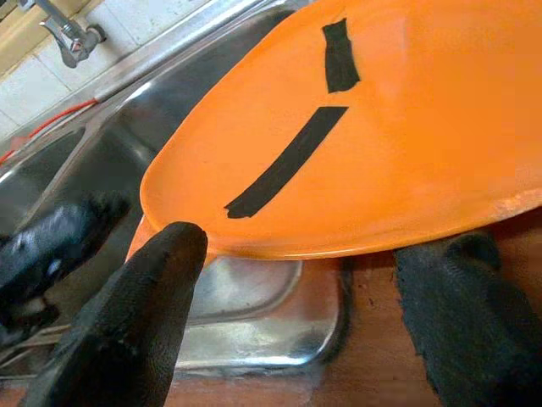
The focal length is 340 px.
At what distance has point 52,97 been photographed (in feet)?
2.180

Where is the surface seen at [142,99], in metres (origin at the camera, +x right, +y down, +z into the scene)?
(-0.190, -0.151, 0.503)

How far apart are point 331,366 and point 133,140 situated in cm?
48.9

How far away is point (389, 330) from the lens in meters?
0.107

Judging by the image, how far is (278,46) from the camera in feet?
0.858

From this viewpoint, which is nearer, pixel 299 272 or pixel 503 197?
pixel 503 197

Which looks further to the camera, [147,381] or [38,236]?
[38,236]

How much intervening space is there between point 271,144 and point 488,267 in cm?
12.8

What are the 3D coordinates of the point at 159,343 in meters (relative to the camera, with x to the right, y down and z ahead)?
(-0.023, 0.029, 0.069)

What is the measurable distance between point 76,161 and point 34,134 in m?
0.292

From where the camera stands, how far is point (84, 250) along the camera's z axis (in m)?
0.174

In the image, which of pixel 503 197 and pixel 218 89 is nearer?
pixel 503 197

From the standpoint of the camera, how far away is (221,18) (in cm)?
46.8

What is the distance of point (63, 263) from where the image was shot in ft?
0.572

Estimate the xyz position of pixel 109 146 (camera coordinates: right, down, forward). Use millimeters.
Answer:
(-237, -81, 499)

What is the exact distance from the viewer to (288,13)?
1.203 feet

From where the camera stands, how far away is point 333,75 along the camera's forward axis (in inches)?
7.59

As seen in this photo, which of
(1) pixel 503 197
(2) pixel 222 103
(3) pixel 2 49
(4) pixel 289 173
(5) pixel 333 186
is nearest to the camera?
(1) pixel 503 197

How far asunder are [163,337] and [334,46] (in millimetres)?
203

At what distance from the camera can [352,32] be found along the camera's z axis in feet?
0.696

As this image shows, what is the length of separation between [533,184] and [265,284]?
0.315ft

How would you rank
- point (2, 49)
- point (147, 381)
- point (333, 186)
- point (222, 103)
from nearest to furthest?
point (147, 381) < point (333, 186) < point (222, 103) < point (2, 49)

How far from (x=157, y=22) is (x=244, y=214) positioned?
0.496 meters
